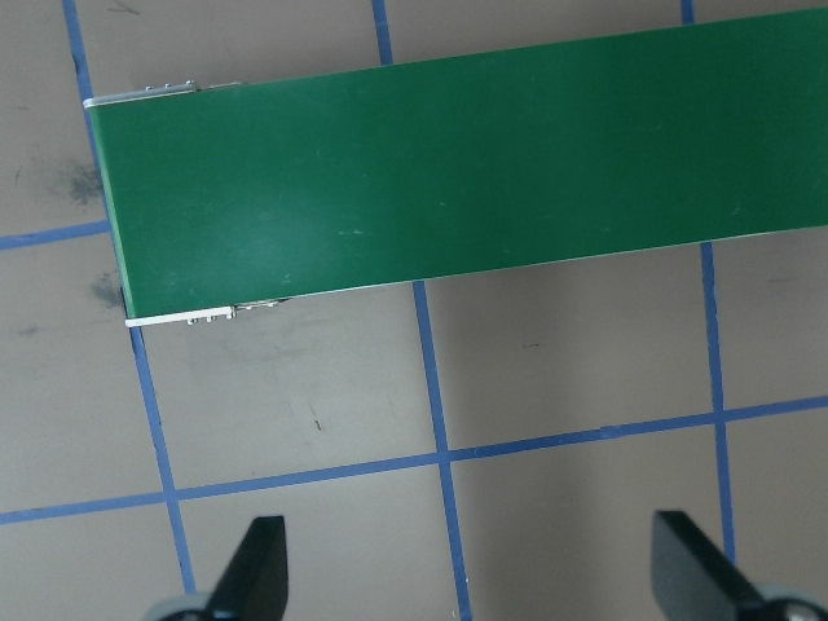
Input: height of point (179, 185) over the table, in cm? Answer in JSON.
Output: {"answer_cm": 0.0}
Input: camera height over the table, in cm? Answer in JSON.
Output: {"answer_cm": 42.7}
